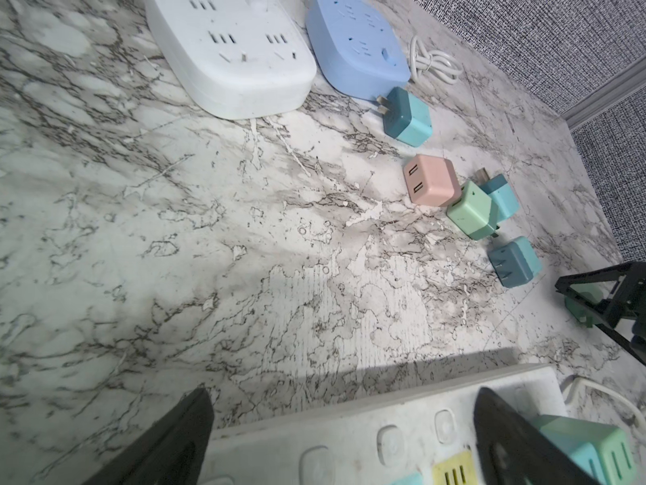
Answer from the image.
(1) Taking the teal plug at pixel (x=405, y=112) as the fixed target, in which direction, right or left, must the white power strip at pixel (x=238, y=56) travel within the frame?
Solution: Right.
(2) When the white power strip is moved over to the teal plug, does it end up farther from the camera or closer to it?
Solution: Farther.
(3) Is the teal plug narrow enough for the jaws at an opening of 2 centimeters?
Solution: No.
